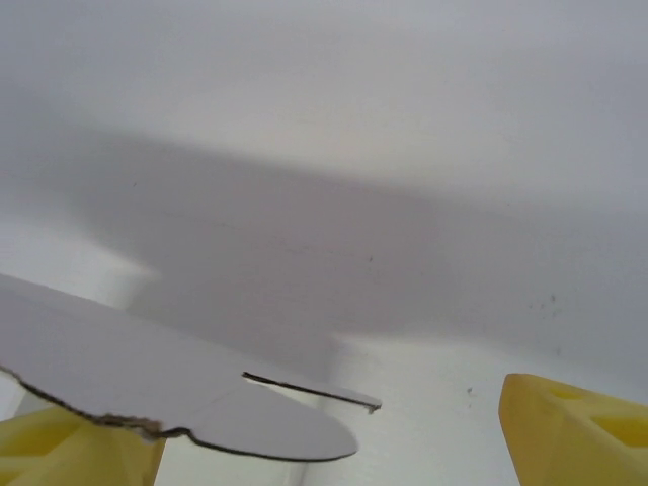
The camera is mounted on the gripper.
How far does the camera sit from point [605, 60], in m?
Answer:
about 0.283 meters
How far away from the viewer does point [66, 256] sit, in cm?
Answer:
about 28.5 centimeters
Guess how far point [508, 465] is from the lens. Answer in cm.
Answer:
about 20.0 centimeters
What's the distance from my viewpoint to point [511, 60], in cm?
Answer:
about 29.5 centimeters
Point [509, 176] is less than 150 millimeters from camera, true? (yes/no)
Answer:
no
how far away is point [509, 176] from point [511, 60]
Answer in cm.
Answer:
about 10.2 centimeters
